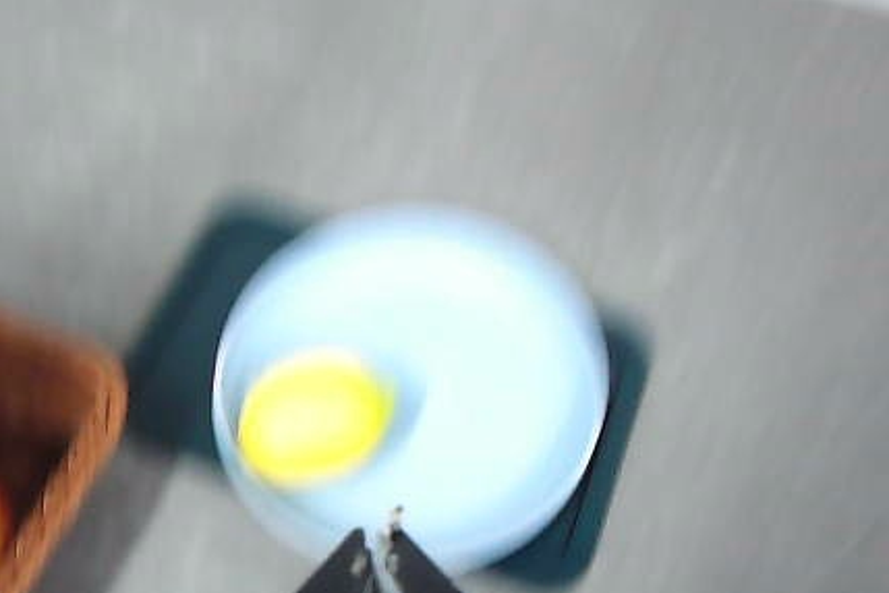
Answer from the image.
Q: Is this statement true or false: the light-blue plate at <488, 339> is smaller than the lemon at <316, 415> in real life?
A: false
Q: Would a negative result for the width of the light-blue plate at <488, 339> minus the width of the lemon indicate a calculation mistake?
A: yes
